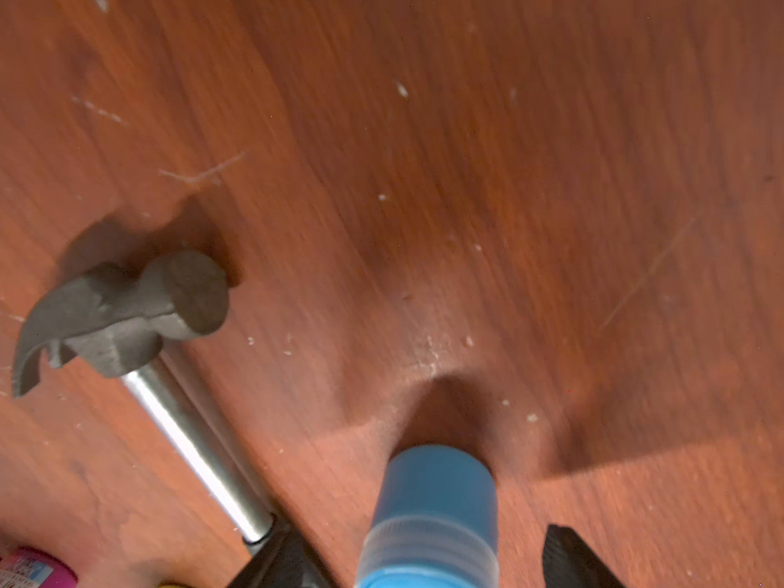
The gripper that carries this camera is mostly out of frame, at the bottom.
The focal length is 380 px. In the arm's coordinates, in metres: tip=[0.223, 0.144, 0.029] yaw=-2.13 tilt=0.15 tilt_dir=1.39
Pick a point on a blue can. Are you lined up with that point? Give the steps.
Blue can: at (432, 533)
Spot straight below the gripper: (427, 553)
Gap right in the picture ≈ 0.002 m
Gap up in the picture ≈ 0.016 m
Picture right, in the arm's axes = (cos(yaw), sin(yaw)) = (cos(-2.13), sin(-2.13)) = (-0.531, -0.848)
Picture up, in the arm's axes = (-sin(yaw), cos(yaw)) = (0.848, -0.531)
Move = gap right × picture right + gap up × picture up = 0.002 × (-0.531, -0.848) + 0.016 × (0.848, -0.531) = (0.013, -0.010) m
Goal = tip + move = (0.223, 0.144) + (0.013, -0.010) = (0.236, 0.134) m
Length of the move = √(0.013² + (-0.010)²) = 0.016 m
Lined up (within 0.02 m)? 0.016 < 0.02, so yes
